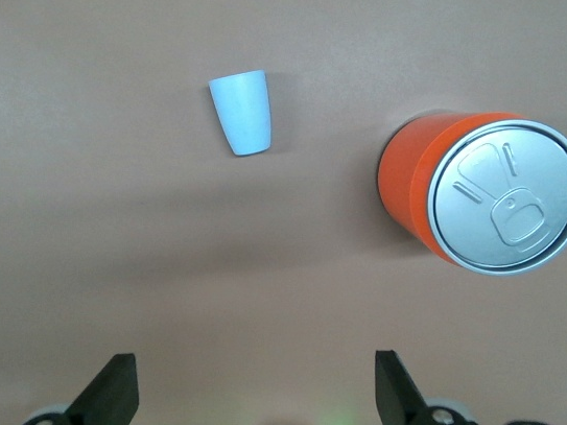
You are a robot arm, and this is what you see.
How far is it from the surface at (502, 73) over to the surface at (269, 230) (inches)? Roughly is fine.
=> 16 inches
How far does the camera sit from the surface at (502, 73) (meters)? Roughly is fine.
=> 0.57 meters
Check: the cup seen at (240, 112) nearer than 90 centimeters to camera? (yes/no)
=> Yes
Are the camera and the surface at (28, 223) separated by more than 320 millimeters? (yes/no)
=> Yes
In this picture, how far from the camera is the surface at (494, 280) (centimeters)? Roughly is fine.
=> 64 centimeters
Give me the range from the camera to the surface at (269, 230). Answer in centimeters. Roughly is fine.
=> 63 centimeters
